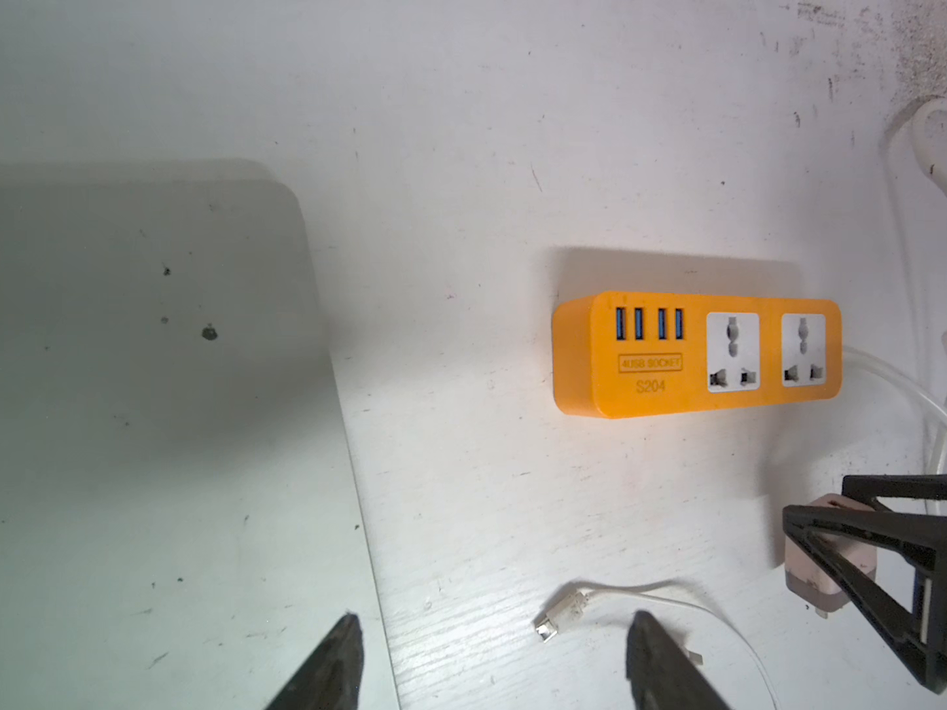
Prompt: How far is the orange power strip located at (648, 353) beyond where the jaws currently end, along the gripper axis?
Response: Approximately 4.3 in

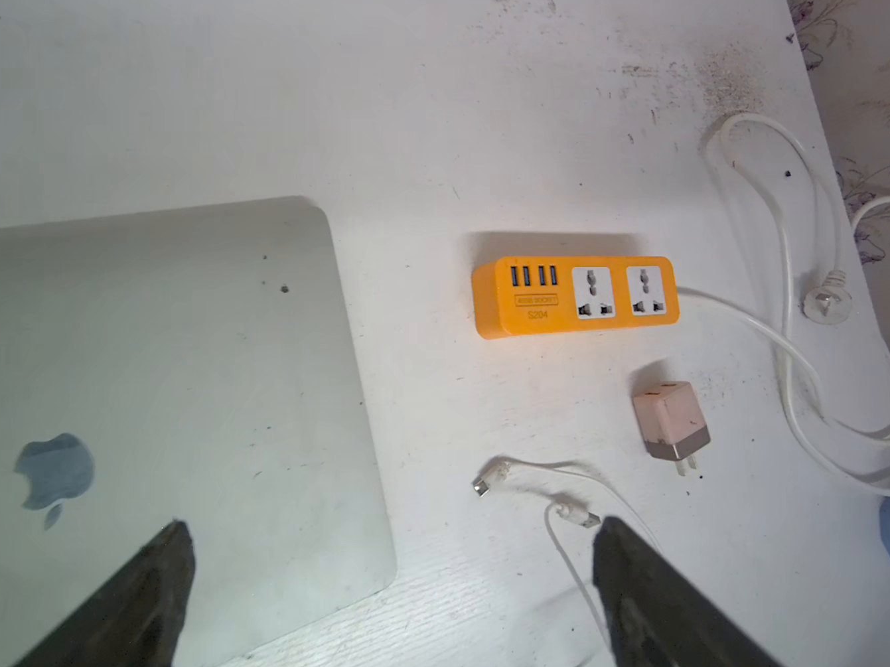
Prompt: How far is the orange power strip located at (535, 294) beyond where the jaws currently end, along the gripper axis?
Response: Approximately 7.9 in

